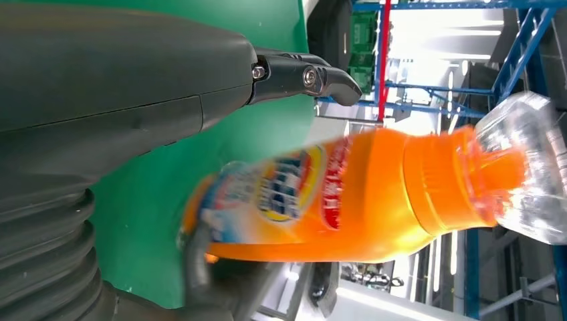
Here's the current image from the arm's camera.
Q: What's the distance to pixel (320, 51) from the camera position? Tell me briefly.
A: The depth at pixel (320, 51) is 36.4 in.
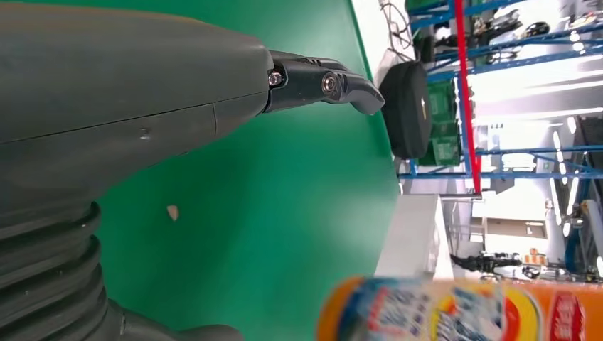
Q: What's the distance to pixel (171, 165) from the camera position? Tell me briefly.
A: The depth at pixel (171, 165) is 13.3 in.
